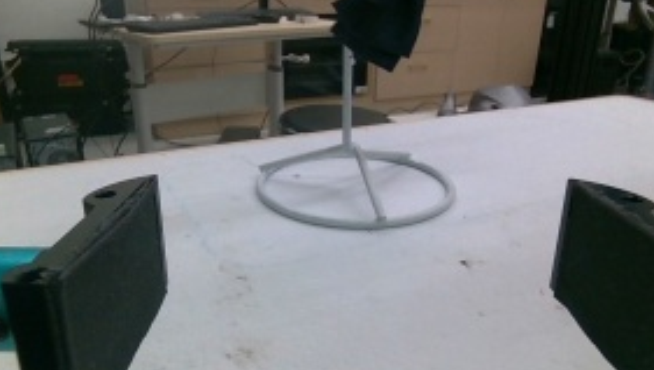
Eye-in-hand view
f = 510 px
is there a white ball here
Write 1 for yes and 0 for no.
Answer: 0
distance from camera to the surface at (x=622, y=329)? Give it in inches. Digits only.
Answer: 3.3
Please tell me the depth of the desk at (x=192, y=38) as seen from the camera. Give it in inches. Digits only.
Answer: 53.9
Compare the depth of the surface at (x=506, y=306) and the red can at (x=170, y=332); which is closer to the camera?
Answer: not in this picture
